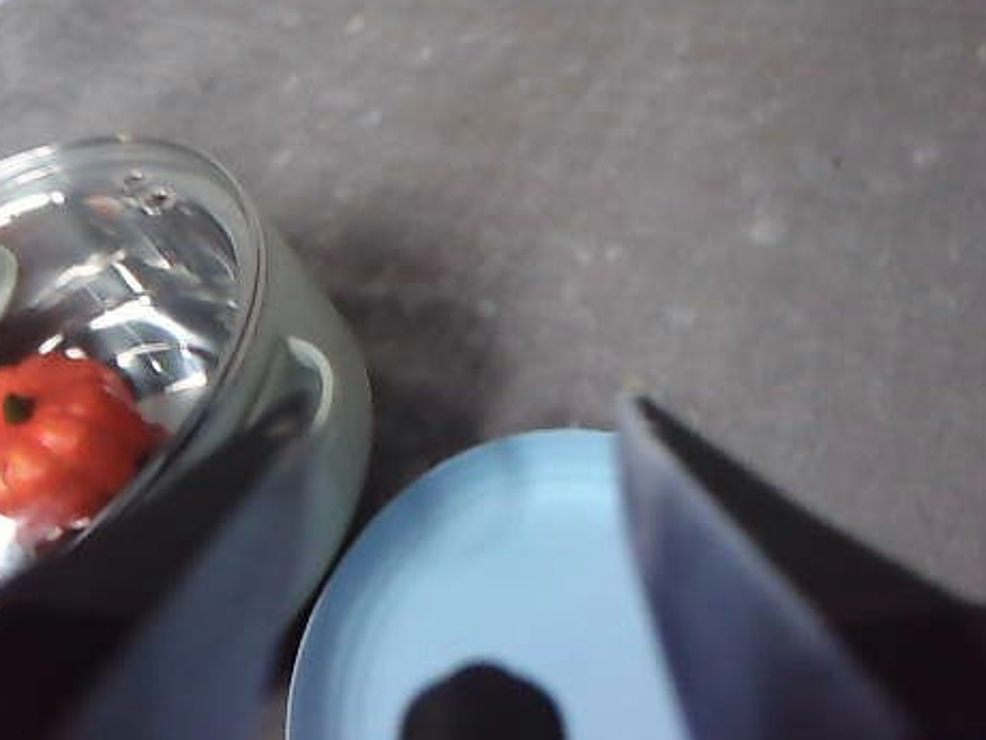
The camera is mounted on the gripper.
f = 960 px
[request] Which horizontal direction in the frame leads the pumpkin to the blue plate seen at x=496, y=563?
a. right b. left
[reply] a.
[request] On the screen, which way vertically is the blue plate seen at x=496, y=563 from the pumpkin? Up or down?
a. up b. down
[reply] b.
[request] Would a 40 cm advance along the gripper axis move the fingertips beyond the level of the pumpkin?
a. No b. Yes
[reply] b.
